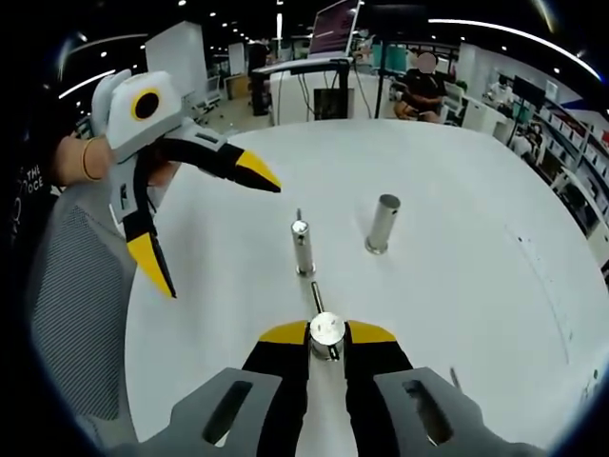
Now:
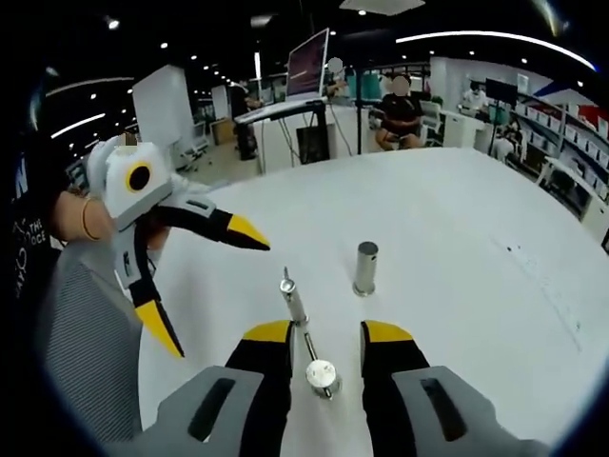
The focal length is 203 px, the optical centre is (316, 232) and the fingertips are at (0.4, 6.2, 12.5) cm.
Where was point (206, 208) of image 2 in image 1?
[216, 141]
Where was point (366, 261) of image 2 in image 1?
[385, 214]
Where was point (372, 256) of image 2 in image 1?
[393, 210]
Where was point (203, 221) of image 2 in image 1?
[210, 154]
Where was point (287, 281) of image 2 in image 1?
[300, 222]
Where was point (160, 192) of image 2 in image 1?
[167, 124]
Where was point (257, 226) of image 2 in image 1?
[269, 164]
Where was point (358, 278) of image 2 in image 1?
[373, 233]
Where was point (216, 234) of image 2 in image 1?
[223, 171]
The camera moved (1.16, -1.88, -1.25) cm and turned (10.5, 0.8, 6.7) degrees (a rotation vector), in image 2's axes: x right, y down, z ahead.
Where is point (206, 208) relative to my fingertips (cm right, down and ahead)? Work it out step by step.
Same point in image 1: (216, 141)
Lens distortion: too large to triangulate
Depth by eye ≈ 18.8 cm
Right of the camera ≈ -11.5 cm
Down from the camera ≈ -2.6 cm
Offset = (right, down, depth) - fingertips = (-11.5, -2.6, 18.8) - (0.4, 6.2, 12.5) = (-11.9, -8.8, 6.3) cm
Between the fingers? no
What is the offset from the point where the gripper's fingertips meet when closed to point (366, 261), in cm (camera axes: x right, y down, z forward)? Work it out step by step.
Same point in image 1: (385, 214)
Lens distortion: too large to triangulate
Depth by eye ≈ 18.4 cm
Right of the camera = (x - centre x) × depth / focal length = (366 - 316) × 18.4 / 203 = 4.5 cm
Down from the camera = (y - centre y) × depth / focal length = (261 - 232) × 18.4 / 203 = 2.6 cm
Offset = (right, down, depth) - fingertips = (4.5, 2.6, 18.4) - (0.4, 6.2, 12.5) = (4.1, -3.6, 5.9) cm
Between the fingers? no
